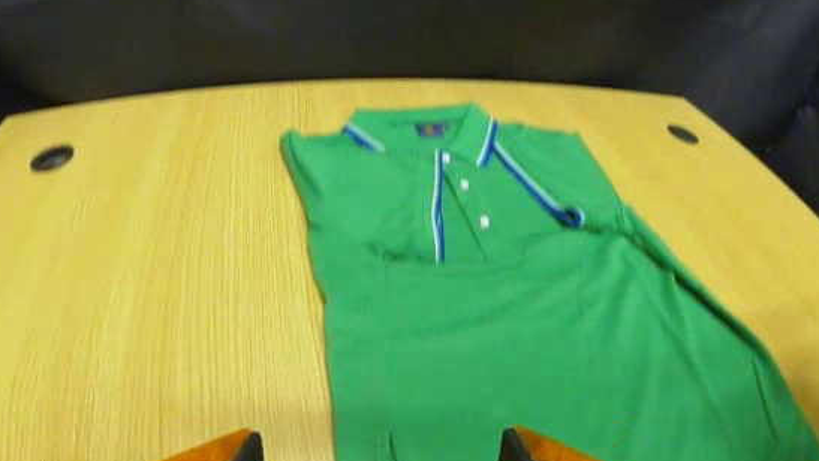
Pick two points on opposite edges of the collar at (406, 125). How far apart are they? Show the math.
Actual size ≈ 14.9 cm
Edge pixels: (350, 119), (495, 136)
Size in pixels = √((495 - 350)² + (136 - 119)²) = 146 px
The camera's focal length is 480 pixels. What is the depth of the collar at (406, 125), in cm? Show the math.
Distance = focal length · actual size / size in pixels = 480 · 14.9 / 146 = 49.0 cm
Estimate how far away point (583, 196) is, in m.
0.412
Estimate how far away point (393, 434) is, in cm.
23.9
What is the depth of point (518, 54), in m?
0.605
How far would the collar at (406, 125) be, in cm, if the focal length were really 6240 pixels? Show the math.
Distance = focal length · actual size / size in pixels = 6240 · 14.9 / 146 = 636.8 cm
